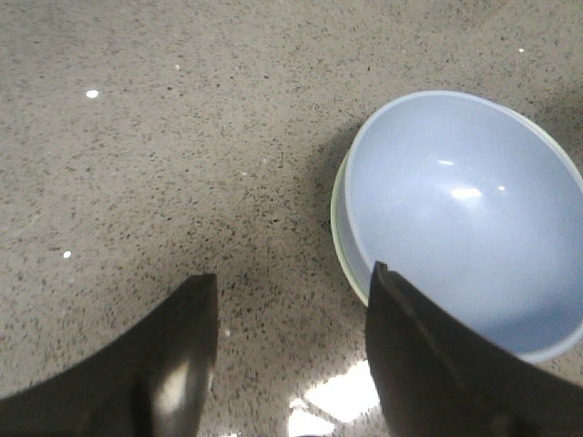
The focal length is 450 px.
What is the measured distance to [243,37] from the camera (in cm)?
30.5

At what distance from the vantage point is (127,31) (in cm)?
30.1

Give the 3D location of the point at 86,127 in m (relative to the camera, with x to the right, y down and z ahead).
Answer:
(-0.129, -0.044, 0.282)

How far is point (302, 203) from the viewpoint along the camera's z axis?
277mm

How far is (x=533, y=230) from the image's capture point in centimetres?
24.8

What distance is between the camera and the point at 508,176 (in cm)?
25.3

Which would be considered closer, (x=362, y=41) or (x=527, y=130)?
(x=527, y=130)

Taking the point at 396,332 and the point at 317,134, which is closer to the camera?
the point at 396,332

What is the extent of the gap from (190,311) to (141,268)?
7.17 inches

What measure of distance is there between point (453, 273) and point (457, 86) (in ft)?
0.425

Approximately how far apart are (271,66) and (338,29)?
0.055 m

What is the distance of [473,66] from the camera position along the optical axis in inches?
12.21

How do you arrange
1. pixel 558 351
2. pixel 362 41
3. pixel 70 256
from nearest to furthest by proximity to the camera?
pixel 558 351 < pixel 70 256 < pixel 362 41

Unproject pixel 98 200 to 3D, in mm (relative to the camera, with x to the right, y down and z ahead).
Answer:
(-117, 1, 271)

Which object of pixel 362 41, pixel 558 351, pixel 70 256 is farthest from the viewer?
pixel 362 41

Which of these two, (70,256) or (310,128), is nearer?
(70,256)

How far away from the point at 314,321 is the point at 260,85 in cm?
15.5

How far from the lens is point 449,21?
318 mm

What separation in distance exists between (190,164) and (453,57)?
193mm

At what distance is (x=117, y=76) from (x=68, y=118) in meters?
0.040

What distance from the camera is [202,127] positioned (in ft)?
0.941

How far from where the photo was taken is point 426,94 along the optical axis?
0.224 metres

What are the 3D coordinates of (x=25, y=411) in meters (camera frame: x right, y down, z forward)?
(-0.036, 0.029, 0.060)
